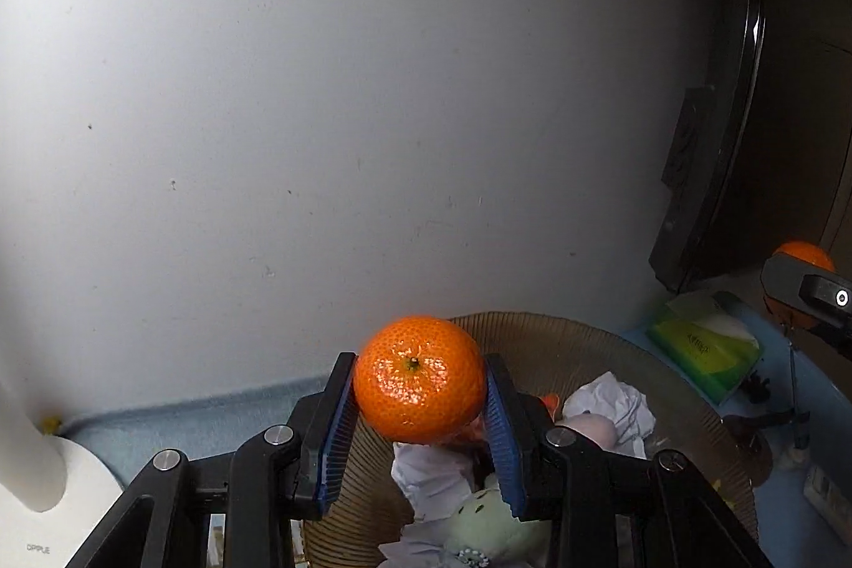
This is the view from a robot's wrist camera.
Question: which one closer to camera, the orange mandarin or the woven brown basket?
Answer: The orange mandarin

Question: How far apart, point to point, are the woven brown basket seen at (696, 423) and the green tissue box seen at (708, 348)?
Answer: Approx. 19.9 cm

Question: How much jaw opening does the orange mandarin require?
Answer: Approx. 3.7 cm

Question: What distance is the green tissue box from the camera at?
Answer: Approx. 34.2 cm

